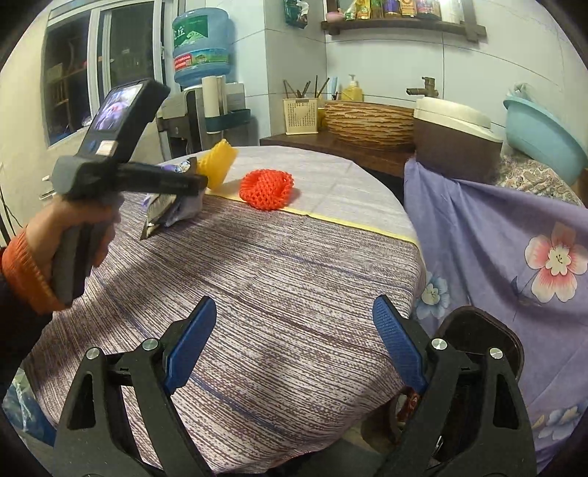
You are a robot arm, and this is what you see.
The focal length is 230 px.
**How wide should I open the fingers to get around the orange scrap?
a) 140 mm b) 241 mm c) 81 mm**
c

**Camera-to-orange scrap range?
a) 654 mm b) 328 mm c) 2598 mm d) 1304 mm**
b

